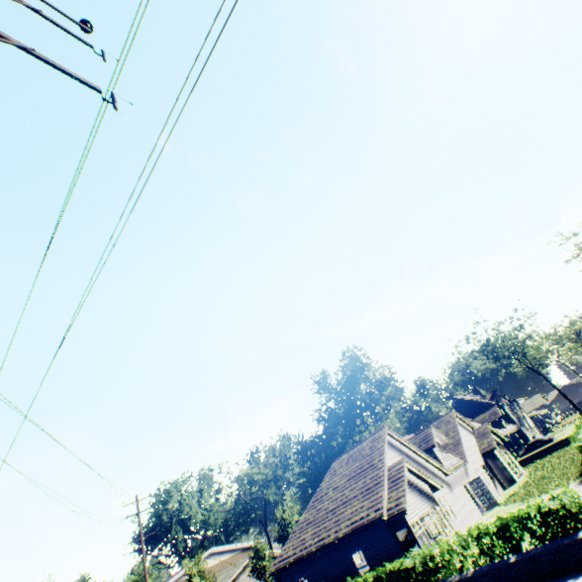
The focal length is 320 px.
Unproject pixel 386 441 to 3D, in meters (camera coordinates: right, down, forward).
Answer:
(6.69, 10.58, 21.89)

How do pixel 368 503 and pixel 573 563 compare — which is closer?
pixel 573 563

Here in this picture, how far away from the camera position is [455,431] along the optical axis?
101 feet

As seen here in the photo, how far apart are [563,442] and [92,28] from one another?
48.7 meters

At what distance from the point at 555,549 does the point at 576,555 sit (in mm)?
513

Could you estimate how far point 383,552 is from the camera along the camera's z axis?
16.7 m

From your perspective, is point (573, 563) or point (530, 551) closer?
point (573, 563)

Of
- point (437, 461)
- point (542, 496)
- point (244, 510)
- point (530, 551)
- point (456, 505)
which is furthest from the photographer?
point (244, 510)

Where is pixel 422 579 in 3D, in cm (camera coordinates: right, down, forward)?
(557, 1225, 1313)

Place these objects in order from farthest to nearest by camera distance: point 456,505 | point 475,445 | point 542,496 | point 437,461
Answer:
1. point 475,445
2. point 437,461
3. point 456,505
4. point 542,496

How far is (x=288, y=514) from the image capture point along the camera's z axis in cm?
4536

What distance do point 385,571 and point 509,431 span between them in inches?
1468

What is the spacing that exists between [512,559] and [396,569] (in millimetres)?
5941

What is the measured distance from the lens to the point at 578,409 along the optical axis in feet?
179

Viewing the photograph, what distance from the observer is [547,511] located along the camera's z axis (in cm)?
1087

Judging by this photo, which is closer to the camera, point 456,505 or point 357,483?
point 357,483

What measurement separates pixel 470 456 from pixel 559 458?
7722mm

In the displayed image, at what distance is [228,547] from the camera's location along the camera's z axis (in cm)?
5335

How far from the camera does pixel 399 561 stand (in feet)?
45.4

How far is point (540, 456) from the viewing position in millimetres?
35289

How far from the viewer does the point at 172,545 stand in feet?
236

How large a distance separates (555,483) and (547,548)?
1558cm

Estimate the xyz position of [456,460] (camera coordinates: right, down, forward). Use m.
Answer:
(14.55, 14.92, 27.39)
